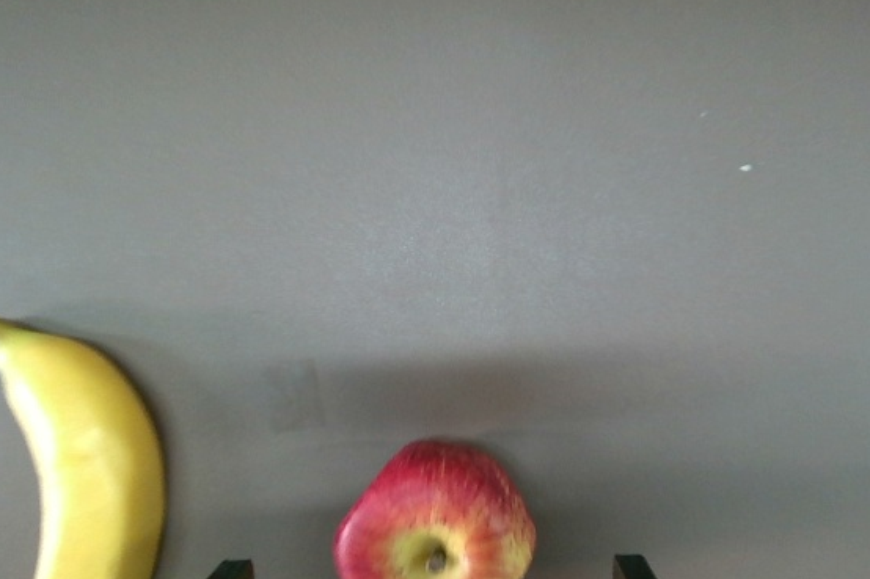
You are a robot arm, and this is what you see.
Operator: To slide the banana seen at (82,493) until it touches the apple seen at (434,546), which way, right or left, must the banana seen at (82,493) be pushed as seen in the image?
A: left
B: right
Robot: B
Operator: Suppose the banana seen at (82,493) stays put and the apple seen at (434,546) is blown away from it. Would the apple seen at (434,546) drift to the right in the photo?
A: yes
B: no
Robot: A
